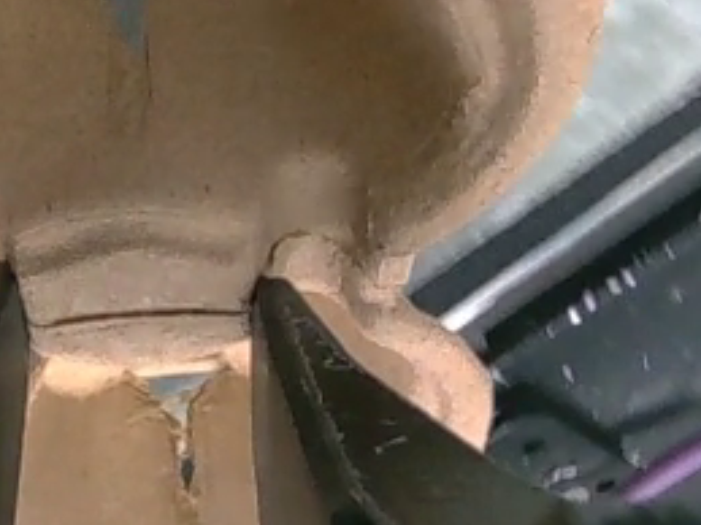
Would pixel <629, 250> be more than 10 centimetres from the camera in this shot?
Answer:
Yep
